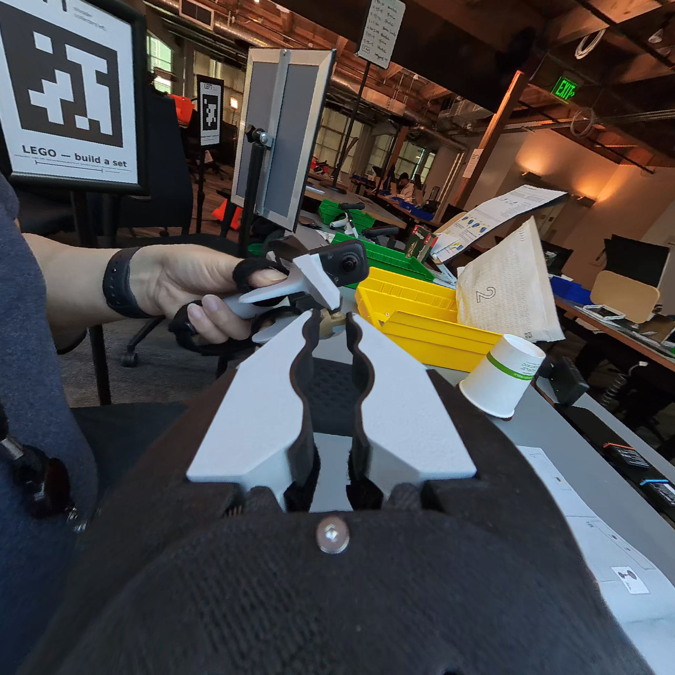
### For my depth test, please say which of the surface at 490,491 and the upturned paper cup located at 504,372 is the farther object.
the upturned paper cup located at 504,372

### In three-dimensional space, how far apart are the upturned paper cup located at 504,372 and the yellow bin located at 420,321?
0.147 m

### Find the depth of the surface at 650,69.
3.705 m

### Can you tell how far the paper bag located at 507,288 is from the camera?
0.565 m

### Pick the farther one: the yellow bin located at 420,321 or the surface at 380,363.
the yellow bin located at 420,321

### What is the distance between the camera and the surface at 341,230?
1.508 m

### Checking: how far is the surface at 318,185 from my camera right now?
2.240 m

